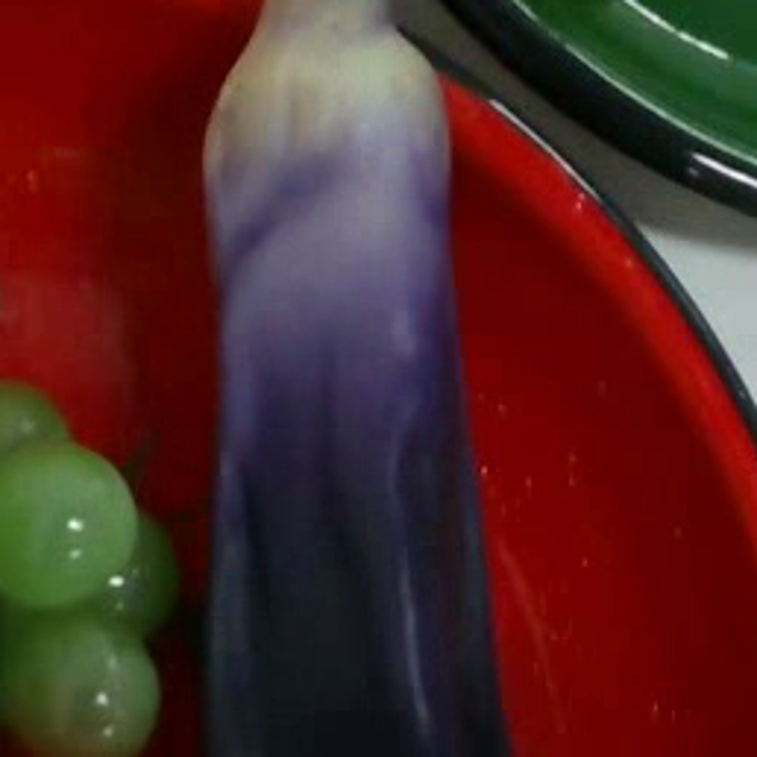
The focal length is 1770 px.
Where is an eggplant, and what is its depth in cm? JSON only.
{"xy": [365, 620], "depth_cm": 21.3}
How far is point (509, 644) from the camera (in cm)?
26.7
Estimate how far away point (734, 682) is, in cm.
25.1
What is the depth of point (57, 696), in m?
0.223
